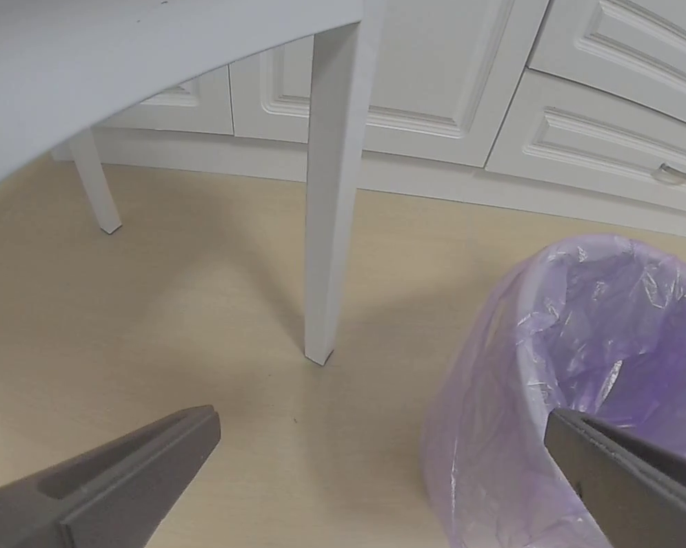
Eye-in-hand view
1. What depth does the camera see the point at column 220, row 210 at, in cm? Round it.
54 cm from the camera.
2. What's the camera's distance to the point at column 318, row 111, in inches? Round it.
Roughly 7 in.
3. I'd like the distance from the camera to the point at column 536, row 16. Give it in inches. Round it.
It's 13 in away.
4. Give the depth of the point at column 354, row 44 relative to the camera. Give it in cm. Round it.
Depth: 14 cm.
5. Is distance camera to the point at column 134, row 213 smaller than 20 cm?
nope
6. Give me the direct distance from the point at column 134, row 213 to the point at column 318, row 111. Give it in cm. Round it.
I get 47 cm.
